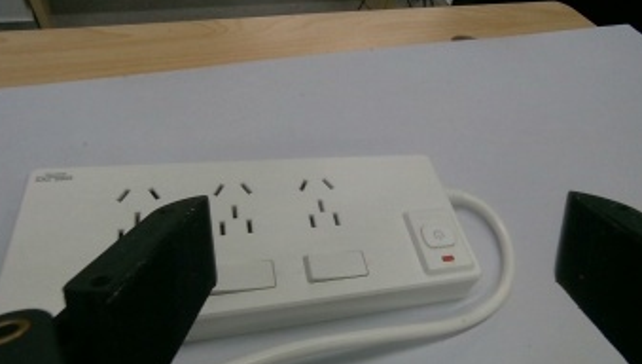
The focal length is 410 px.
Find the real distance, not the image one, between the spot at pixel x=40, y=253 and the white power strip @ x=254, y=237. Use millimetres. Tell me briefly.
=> roughly 88 millimetres
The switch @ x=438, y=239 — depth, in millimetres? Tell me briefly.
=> Close to 211 millimetres.
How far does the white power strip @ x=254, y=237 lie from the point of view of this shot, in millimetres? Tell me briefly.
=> Approximately 197 millimetres.
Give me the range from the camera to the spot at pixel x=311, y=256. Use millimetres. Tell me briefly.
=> About 192 millimetres from the camera.
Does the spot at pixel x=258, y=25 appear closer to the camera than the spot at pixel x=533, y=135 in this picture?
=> No
